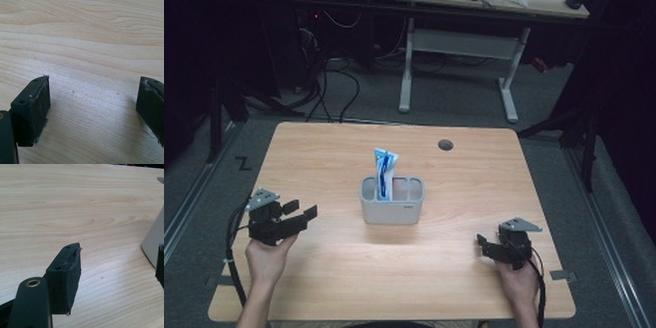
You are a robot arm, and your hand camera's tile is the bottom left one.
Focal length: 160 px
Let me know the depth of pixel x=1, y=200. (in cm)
approximately 28.4 centimeters
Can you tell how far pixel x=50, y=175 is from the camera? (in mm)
approximately 363 millimeters
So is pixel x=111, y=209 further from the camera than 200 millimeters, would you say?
yep
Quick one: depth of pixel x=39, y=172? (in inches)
approximately 14.3 inches
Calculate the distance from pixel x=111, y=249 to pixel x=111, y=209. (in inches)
approximately 4.3 inches
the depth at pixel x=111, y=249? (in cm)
approximately 24.9 centimeters
